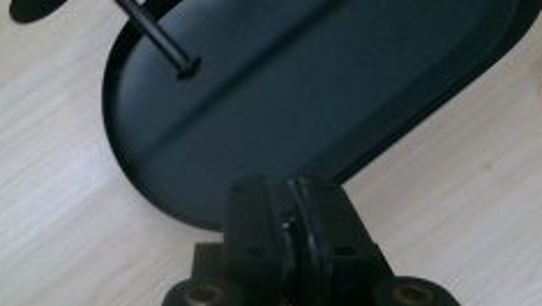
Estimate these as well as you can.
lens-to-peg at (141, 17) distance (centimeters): 13.2
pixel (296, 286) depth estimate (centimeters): 9.3
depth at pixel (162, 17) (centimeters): 31.0
